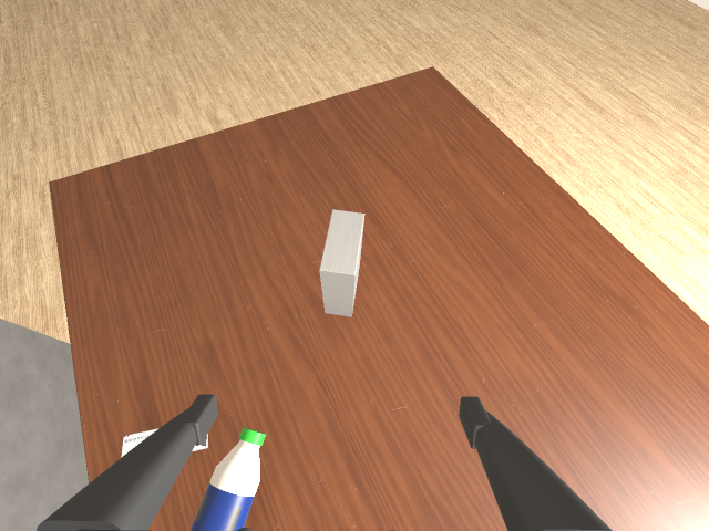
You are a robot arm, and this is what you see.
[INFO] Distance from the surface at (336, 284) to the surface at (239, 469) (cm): 24
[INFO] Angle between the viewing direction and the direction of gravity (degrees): 29
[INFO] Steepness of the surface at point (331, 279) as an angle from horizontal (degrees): 90
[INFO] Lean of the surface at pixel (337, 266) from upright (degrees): 89
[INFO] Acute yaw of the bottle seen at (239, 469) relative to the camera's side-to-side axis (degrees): 74
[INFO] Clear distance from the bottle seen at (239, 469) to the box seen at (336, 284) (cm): 19
